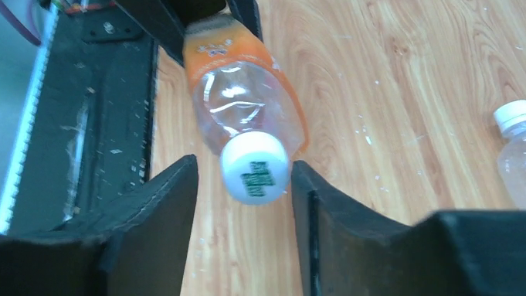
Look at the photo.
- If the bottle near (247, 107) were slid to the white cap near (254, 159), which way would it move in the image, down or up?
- down
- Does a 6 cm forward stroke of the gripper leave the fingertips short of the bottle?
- no
